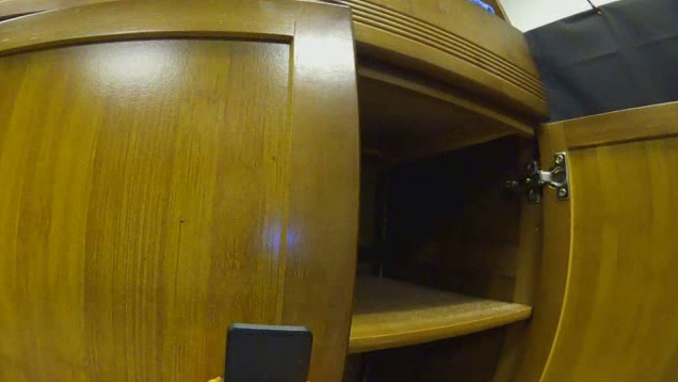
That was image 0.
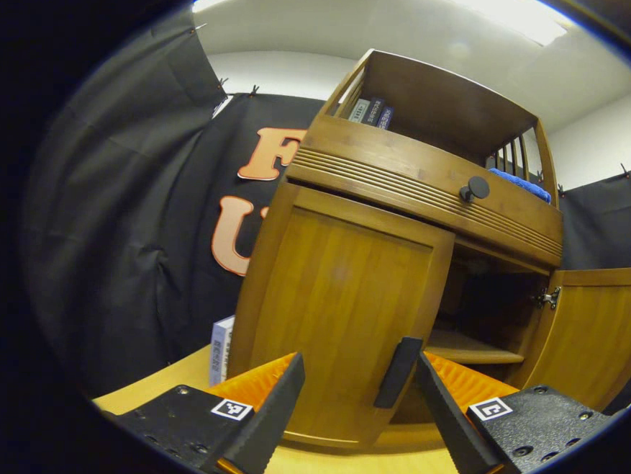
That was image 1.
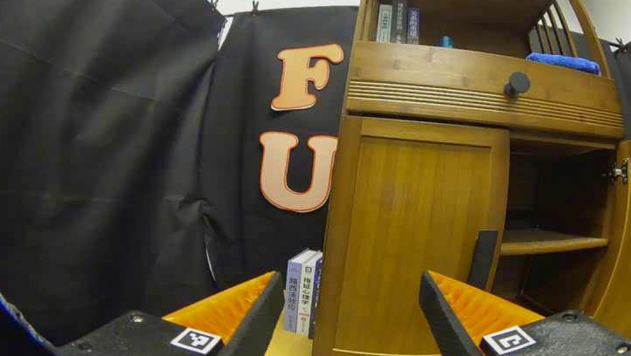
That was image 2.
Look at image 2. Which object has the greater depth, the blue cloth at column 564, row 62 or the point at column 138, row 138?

The point at column 138, row 138 is more distant.

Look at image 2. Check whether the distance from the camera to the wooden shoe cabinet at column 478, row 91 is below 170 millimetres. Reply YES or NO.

NO.

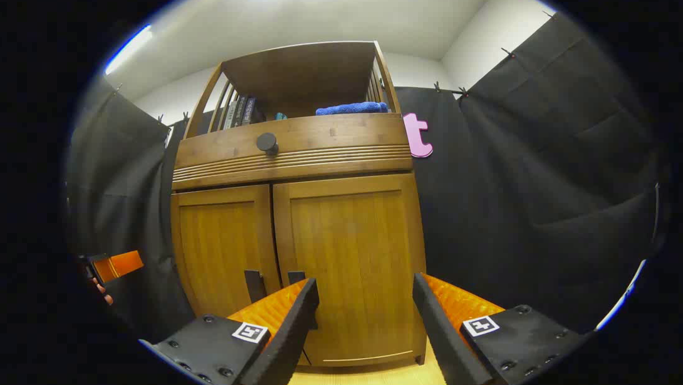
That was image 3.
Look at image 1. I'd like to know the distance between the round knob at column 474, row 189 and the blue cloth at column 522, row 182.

That's roughly 240 millimetres.

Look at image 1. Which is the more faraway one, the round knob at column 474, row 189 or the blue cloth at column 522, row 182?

Looks like the blue cloth.

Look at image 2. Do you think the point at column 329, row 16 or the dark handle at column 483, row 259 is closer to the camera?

The dark handle at column 483, row 259 sits closer.

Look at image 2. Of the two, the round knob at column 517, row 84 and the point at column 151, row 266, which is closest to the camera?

The round knob at column 517, row 84, by the look of it.

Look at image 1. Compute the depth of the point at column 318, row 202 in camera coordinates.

Somewhere near 317 millimetres.

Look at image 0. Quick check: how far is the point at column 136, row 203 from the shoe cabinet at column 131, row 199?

About 3 millimetres apart.

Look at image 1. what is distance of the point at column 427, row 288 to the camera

295 millimetres or so.

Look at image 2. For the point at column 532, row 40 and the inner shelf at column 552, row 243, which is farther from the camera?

The point at column 532, row 40 lies farther out.

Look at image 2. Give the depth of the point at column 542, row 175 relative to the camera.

The point at column 542, row 175 sits about 607 millimetres away.

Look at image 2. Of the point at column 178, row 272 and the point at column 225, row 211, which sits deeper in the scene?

The point at column 225, row 211 is further.

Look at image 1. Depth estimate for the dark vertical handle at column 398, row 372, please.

Estimated at 254 millimetres.

